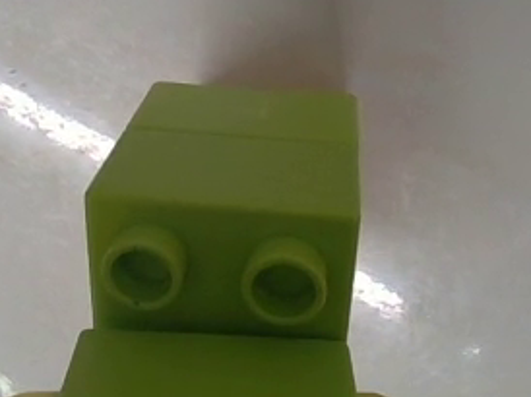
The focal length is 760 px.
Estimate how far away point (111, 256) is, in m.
0.09
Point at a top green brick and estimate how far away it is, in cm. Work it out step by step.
Location: (225, 198)
Edge pixels: (87, 203), (358, 216)
Apparent span = √((358 − 87)² + (216 − 203)²) = 271 px
Physical span ≈ 3.0 cm
Distance from the camera = focal length × physical span / apparent span = 760 × 3.0 / 271 = 8.4 cm
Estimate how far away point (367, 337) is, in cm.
18.1
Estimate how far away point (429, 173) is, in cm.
16.0
